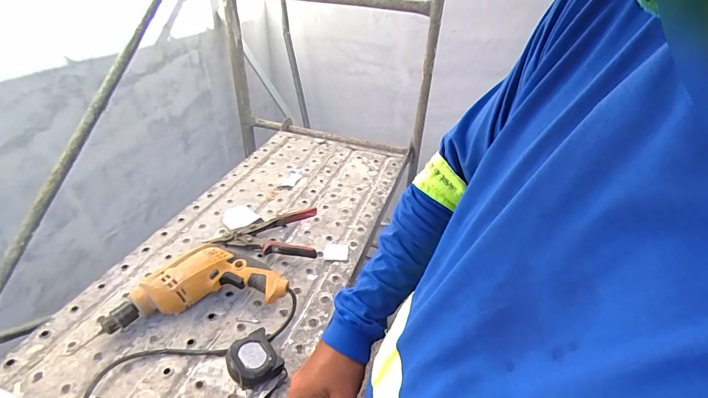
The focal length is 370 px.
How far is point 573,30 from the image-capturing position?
0.23 meters

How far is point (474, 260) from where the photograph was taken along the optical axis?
0.766 ft

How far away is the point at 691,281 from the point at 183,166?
50.23 inches

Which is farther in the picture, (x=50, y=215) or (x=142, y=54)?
(x=142, y=54)

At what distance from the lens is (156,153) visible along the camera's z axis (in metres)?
1.07

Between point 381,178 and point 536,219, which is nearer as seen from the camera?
point 536,219

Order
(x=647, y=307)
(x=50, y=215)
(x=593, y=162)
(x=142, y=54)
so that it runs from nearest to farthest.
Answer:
(x=647, y=307)
(x=593, y=162)
(x=50, y=215)
(x=142, y=54)

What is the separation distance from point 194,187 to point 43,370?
83.5 centimetres

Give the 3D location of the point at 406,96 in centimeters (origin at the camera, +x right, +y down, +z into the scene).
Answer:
(20.8, -40.9, 147.6)

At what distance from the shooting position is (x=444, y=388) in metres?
0.24

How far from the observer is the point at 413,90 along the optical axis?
1469mm

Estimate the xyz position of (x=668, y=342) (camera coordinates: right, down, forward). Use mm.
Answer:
(109, 50, 128)

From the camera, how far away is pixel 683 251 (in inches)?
5.38

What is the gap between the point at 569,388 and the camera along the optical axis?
0.16m

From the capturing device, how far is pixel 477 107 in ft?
1.30

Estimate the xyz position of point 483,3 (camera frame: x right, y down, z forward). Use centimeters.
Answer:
(41.7, -63.1, 119.5)

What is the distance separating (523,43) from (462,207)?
1295 mm

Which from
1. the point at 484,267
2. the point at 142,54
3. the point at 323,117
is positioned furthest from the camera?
the point at 323,117

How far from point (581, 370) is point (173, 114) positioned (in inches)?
45.28

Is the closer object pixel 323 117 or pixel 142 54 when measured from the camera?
pixel 142 54

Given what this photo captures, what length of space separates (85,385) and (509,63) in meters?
1.47

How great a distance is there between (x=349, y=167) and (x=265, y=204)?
10.64 inches

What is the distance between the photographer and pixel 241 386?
500 mm
